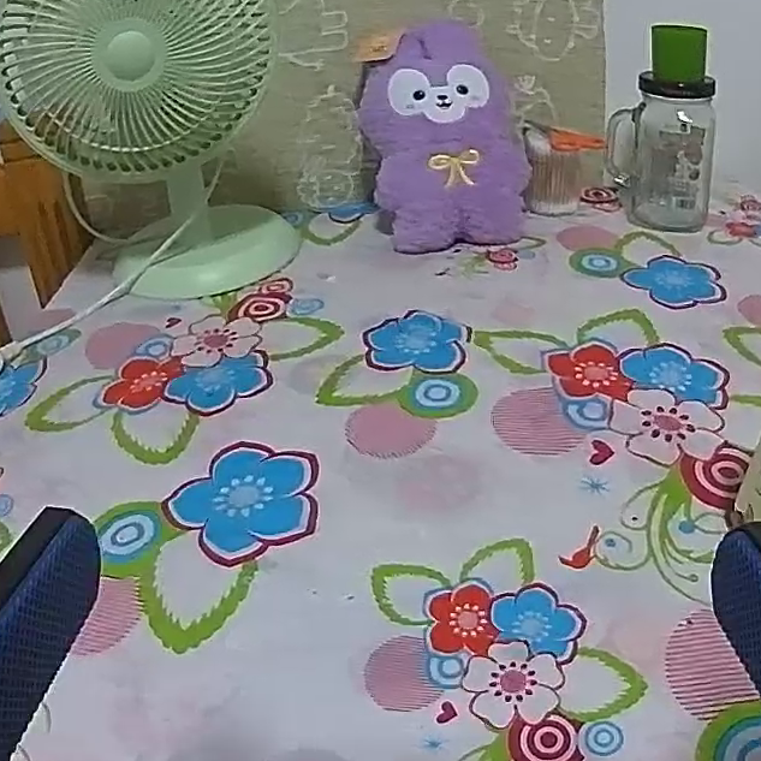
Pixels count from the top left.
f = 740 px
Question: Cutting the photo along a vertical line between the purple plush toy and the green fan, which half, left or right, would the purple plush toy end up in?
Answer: right

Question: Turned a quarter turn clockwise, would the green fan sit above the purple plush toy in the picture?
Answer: yes

